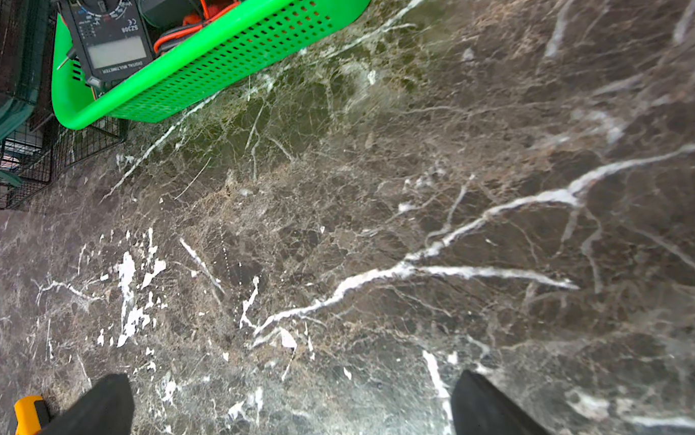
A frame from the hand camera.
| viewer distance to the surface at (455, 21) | 25.1cm |
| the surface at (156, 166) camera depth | 37.8cm |
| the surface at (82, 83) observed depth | 33.2cm |
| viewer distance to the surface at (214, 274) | 32.1cm |
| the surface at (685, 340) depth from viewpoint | 19.4cm |
